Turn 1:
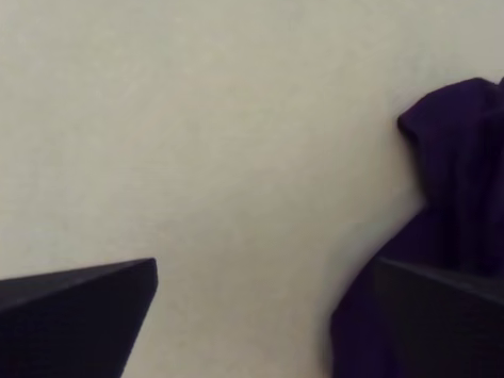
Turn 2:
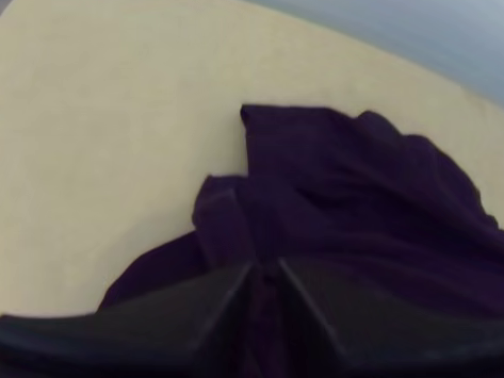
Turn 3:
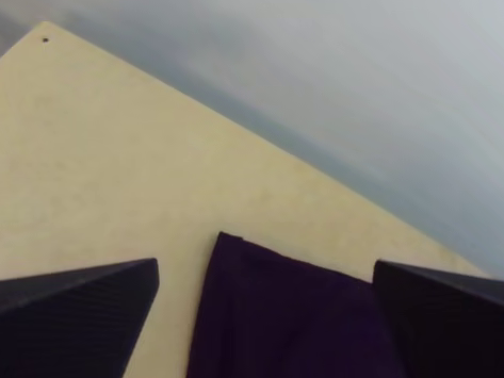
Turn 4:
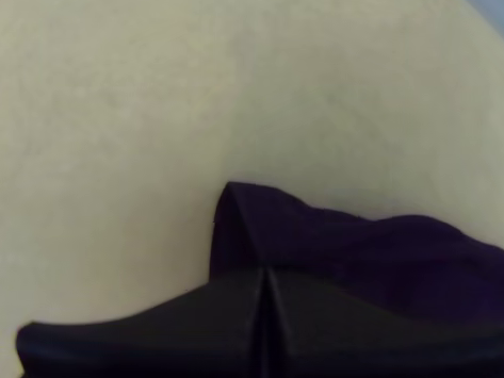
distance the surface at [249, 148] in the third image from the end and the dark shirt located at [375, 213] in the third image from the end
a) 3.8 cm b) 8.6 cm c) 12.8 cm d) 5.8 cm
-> c
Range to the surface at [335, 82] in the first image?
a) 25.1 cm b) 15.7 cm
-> a
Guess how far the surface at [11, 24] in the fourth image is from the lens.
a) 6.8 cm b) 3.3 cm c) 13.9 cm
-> c
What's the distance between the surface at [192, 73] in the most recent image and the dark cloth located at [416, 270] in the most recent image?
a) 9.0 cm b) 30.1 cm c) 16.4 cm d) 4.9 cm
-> c
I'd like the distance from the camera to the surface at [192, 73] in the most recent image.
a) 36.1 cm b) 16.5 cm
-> b
